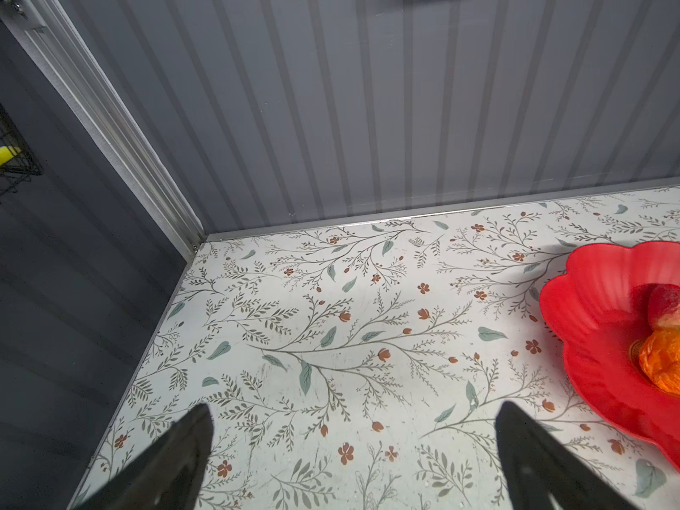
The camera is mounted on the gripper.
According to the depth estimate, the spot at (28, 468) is 32.2 centimetres from the camera.
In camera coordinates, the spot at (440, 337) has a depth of 34.8 centimetres.
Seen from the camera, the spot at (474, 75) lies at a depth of 38.9 centimetres.
